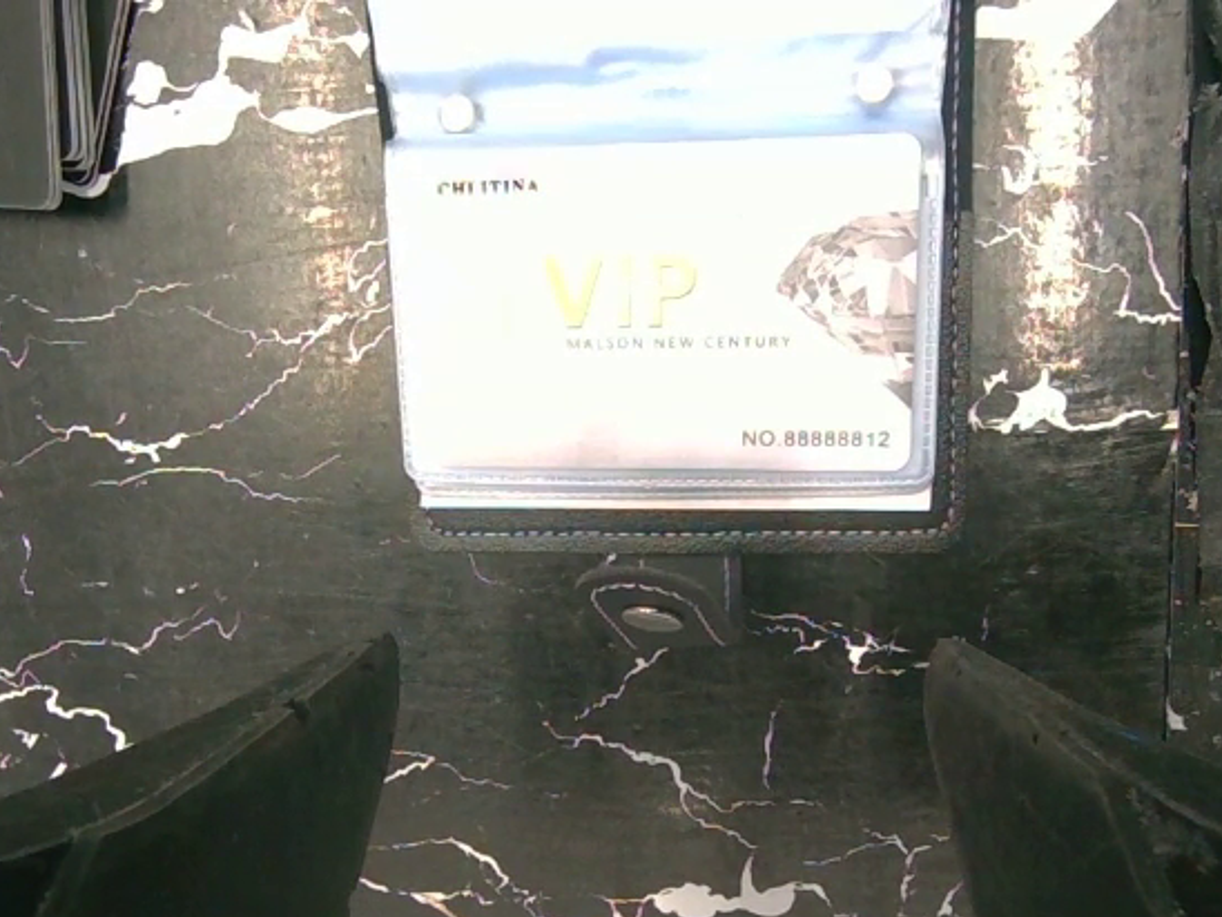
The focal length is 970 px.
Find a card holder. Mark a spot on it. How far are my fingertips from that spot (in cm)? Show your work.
Where the fingertips would meet: pixel (656, 659), depth ≈ 14.9 cm
Card holder: pixel (679, 199), depth ≈ 16.0 cm
Forward = object depth − fingertip depth = 16.0 − 14.9 = 1.1 cm
Right of the fingertips ≈ 0.4 cm
Down from the fingertips ≈ -7.5 cm
Straight-line distance = √(forward² + right² + down²) = √(1.1² + 0.4² + (-7.5)²) = 7.6 cm
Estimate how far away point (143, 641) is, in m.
0.207
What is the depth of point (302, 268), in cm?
18.5
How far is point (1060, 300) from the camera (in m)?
0.164
